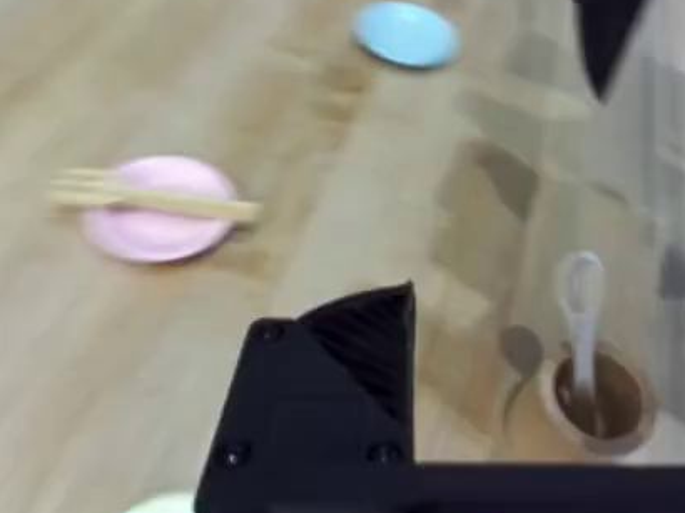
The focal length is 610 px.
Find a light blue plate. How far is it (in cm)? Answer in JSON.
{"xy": [403, 32], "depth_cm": 50.8}
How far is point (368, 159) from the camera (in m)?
0.425
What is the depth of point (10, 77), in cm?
41.3
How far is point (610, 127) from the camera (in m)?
0.490
